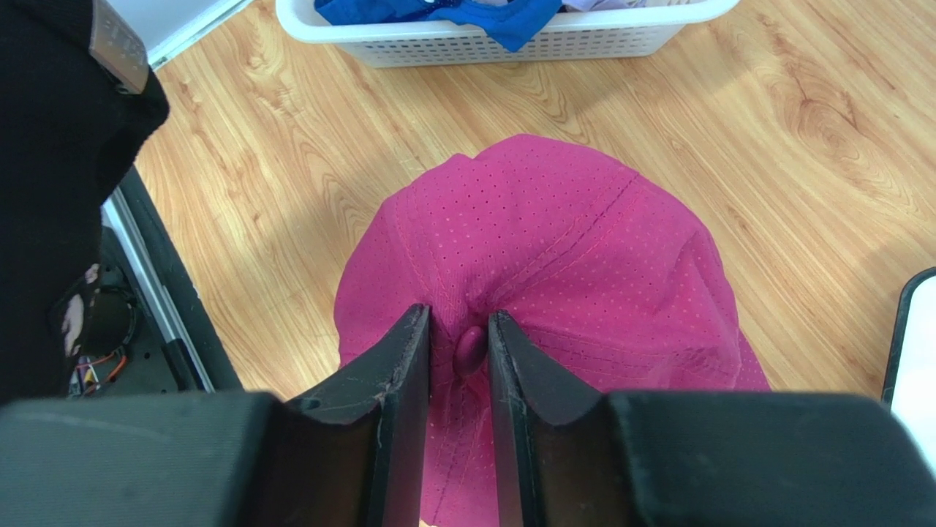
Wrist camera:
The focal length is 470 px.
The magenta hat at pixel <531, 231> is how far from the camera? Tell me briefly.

0.148 m or so.

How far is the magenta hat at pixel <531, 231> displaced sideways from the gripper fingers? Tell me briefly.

From here, 0.022 m to the right.

